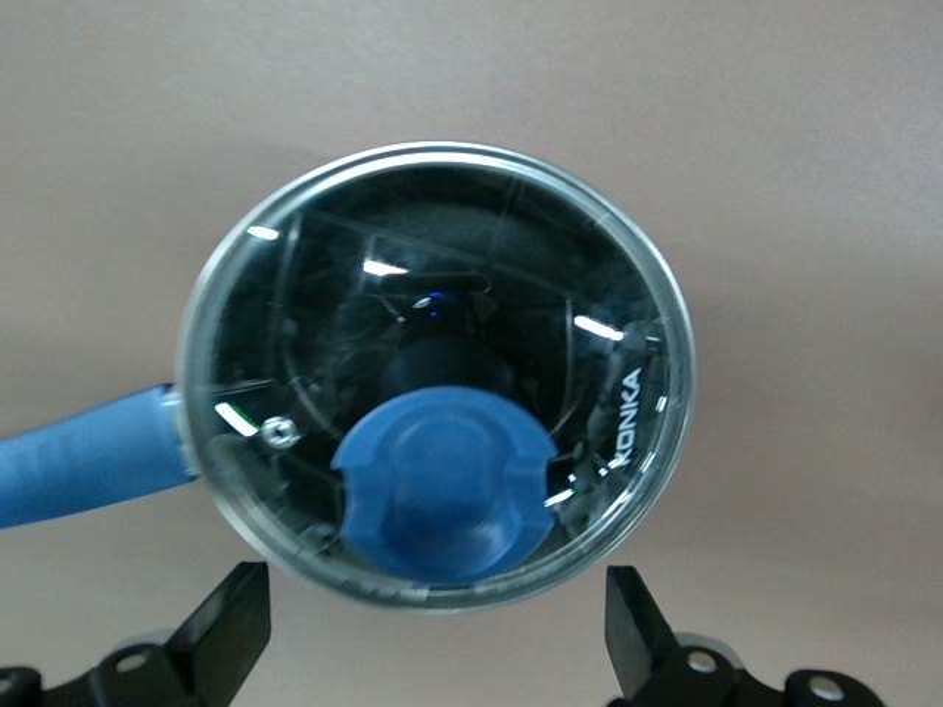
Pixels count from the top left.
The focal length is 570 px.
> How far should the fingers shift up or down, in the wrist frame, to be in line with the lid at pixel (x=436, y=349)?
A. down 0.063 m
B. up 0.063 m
B
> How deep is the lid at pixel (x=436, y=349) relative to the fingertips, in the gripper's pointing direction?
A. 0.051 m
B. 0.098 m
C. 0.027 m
C
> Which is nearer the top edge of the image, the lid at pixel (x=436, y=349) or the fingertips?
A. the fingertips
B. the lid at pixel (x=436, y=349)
B
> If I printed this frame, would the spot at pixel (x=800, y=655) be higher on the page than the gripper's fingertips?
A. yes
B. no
B
